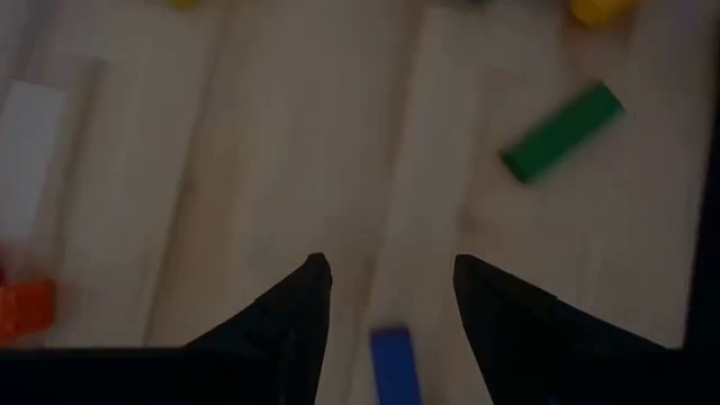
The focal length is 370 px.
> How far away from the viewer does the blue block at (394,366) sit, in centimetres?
Approx. 21.2 centimetres
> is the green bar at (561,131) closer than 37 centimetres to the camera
Yes
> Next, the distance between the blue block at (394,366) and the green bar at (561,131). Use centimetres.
Approx. 17.4 centimetres
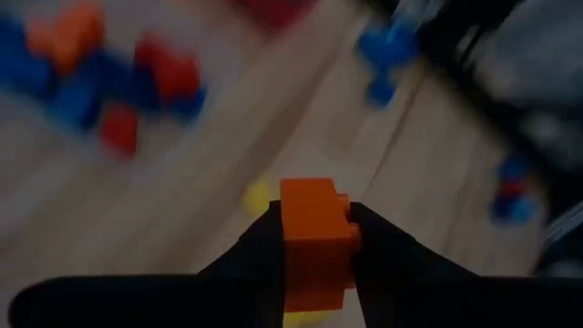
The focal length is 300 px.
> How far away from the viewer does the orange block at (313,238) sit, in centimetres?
Approx. 8.2 centimetres
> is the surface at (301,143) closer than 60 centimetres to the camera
Yes
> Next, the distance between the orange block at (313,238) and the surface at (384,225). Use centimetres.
Approx. 2.1 centimetres
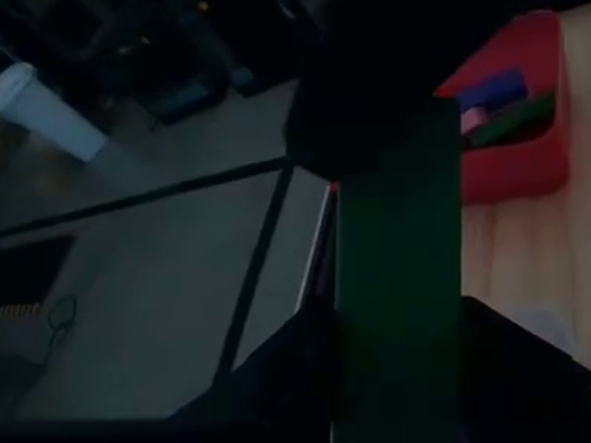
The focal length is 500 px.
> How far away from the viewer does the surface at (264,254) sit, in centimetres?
Approx. 188.6 centimetres
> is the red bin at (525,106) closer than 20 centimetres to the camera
No
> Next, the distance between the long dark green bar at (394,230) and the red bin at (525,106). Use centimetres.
Approx. 32.0 centimetres
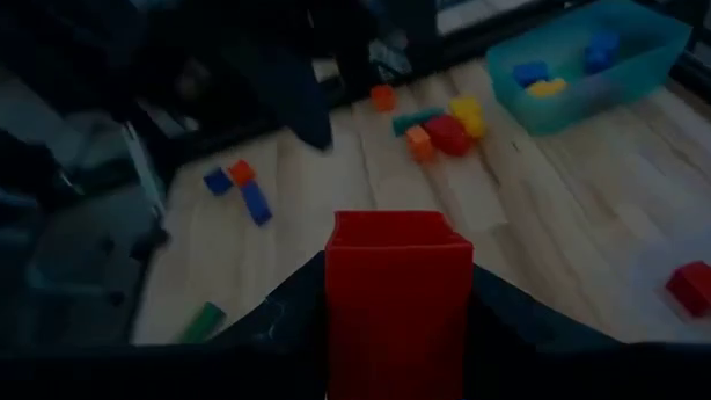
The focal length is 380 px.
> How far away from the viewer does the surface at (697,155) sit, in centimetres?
Approx. 37.8 centimetres
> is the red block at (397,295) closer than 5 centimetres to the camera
No
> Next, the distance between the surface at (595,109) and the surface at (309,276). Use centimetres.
Approx. 47.8 centimetres
